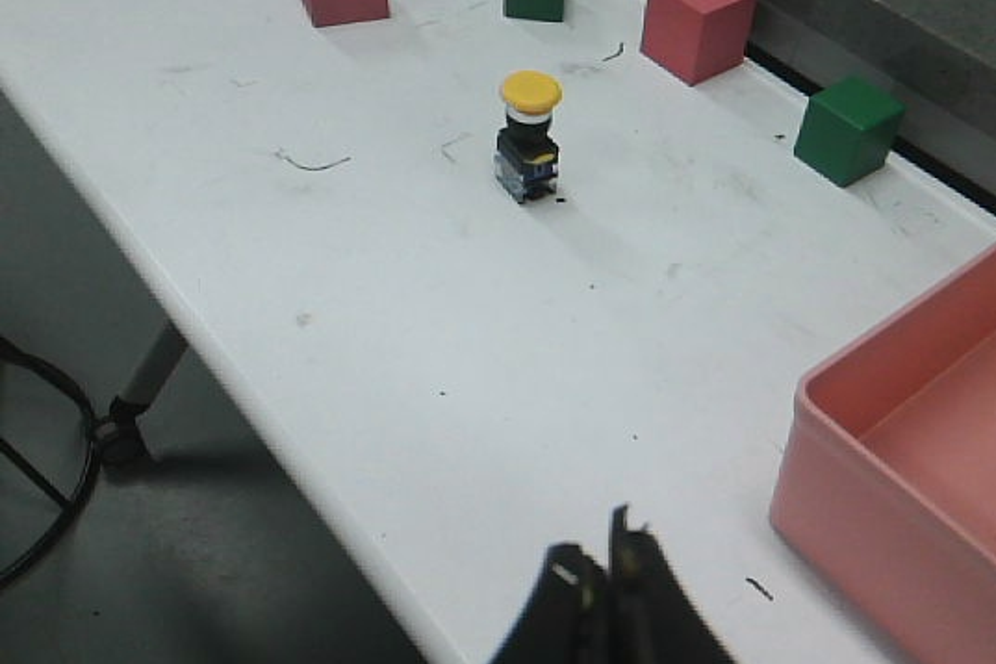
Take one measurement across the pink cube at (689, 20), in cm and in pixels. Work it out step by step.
Actual size: about 8.1 cm
Edges: (646, 10), (747, 35)
Size in the image = sqrt((747 - 646)^2 + (35 - 10)^2) = 104 px
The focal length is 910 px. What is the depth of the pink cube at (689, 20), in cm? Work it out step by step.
Distance = focal length * actual size / size in the image = 910 * 8.1 / 104 = 70.9 cm
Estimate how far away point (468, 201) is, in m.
0.603
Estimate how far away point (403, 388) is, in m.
0.498
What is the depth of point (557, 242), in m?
0.588
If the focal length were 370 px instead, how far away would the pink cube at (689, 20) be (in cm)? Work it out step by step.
Distance = focal length * actual size / size in the image = 370 * 8.1 / 104 = 28.8 cm
